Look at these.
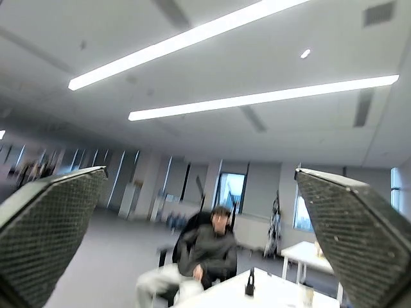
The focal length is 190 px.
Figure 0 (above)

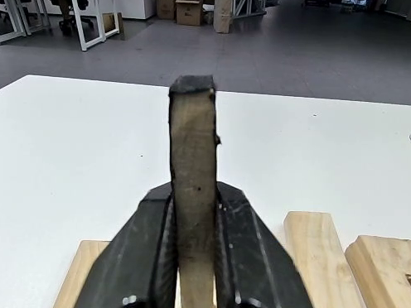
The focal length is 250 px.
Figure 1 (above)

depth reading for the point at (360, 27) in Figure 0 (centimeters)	138
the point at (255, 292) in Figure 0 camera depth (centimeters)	99
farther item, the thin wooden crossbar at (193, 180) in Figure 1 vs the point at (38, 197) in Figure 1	point at (38, 197) in Figure 1
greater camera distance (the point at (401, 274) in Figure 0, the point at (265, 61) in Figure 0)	point at (265, 61) in Figure 0
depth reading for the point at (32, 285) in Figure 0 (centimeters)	5
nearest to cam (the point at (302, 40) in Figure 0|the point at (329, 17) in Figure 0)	point at (329, 17) in Figure 0
